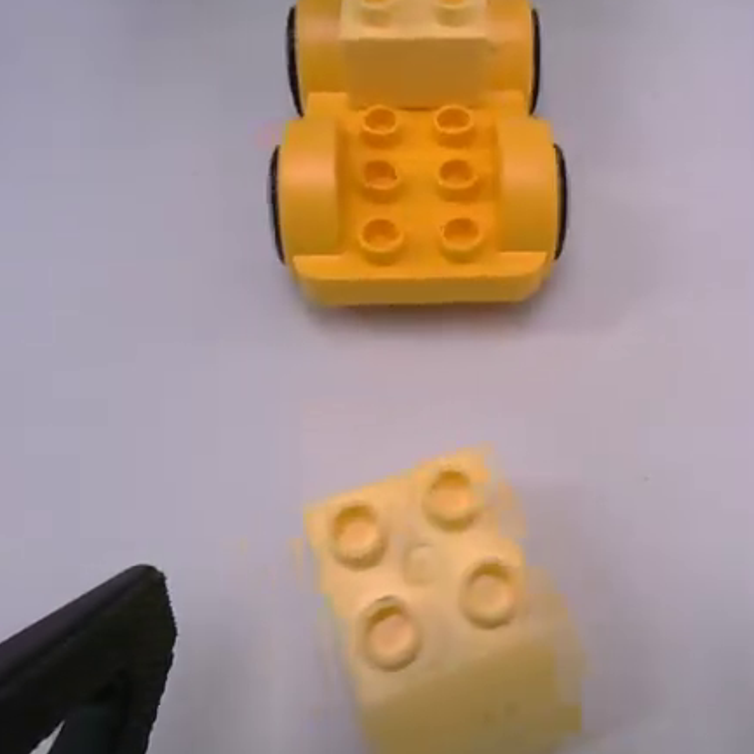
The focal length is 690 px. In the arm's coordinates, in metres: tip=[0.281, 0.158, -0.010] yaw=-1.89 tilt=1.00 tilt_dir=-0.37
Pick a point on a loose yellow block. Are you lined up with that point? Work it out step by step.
Loose yellow block: pixel (453, 632)
Spot straight below the gripper: (475, 608)
Offset right in the picture ≈ -0.003 m
Offset up in the picture ≈ -0.003 m
Picture right, in the arm's axes = (cos(yaw), sin(yaw)) = (cos(-1.89), sin(-1.89)) = (-0.314, -0.949)
Picture up, in the arm's axes = (-sin(yaw), cos(yaw)) = (0.949, -0.314)
Move = offset right × picture right + offset up × picture up = -0.003 × (-0.314, -0.949) + (-0.003) × (0.949, -0.314) = (-0.002, 0.004) m
Goal = tip + move = (0.281, 0.158) + (-0.002, 0.004) = (0.279, 0.162) m
Distance to move = √((-0.002)² + 0.004²) = 0.004 m
Lined up (within 0.02 m)? 0.004 < 0.02, so yes
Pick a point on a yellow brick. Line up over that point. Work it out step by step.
Yellow brick: pixel (415, 46)
Spot straight below the gripper: (475, 608)
Offset right in the picture ≈ -0.012 m
Offset up in the picture ≈ 0.110 m
Picture right, in the arm's axes = (cos(yaw), sin(yaw)) = (cos(-1.89), sin(-1.89)) = (-0.314, -0.949)
Picture up, in the arm's axes = (-sin(yaw), cos(yaw)) = (0.949, -0.314)
Move = offset right × picture right + offset up × picture up = -0.012 × (-0.314, -0.949) + 0.110 × (0.949, -0.314) = (0.108, -0.023) m
Goal = tip + move = (0.281, 0.158) + (0.108, -0.023) = (0.389, 0.135) m
Distance to move = √(0.108² + (-0.023)²) = 0.110 m
Already lined up (within 0.02 m)? 0.110 ≥ 0.02, so no
